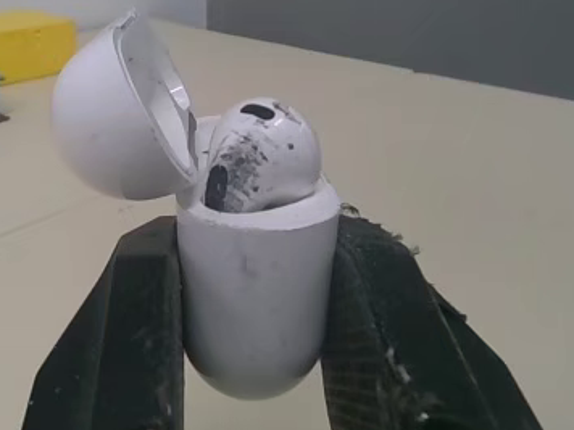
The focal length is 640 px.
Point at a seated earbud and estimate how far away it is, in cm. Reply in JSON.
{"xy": [265, 150], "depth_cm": 7.3}
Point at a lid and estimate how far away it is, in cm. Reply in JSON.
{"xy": [121, 107], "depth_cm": 6.9}
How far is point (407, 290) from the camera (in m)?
0.070
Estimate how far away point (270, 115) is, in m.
0.076
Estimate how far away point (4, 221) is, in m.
0.333
